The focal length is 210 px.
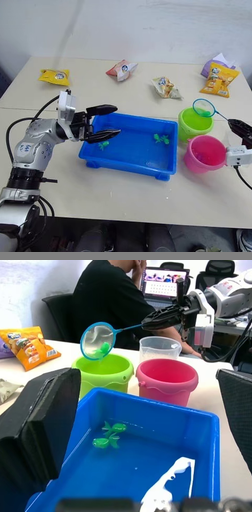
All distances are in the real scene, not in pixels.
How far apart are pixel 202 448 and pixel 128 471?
11.3 cm

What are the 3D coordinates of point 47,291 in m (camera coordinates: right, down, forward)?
(-0.359, -0.432, 0.955)

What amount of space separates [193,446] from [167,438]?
0.043m

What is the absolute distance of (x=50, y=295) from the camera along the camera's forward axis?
977 millimetres

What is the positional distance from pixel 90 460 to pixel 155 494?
102 millimetres

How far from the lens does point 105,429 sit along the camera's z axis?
1.149 feet

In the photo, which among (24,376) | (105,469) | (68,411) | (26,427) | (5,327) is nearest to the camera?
(26,427)

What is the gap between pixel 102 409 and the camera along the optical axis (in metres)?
0.346

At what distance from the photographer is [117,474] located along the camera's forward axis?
0.277m

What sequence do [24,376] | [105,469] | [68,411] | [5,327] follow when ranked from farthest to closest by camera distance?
[5,327] → [24,376] → [105,469] → [68,411]

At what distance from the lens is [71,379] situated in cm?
8.6

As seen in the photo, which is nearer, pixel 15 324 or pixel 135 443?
pixel 135 443

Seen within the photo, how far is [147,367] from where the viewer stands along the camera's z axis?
1.372 ft

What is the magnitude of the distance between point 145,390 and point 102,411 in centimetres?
8.4

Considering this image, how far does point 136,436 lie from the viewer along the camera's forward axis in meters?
0.346

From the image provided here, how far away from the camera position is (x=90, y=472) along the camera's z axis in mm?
279

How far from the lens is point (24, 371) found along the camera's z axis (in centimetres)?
58.9

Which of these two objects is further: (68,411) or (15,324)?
(15,324)

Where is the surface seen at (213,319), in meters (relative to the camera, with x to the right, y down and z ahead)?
(0.141, -0.108, 0.323)

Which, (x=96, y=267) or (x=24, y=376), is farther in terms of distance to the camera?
(x=96, y=267)

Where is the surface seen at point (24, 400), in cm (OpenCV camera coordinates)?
(-3.2, 0.5, 6.7)

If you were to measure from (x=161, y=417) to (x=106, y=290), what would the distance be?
2.367 feet

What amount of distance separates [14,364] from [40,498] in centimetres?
48.7
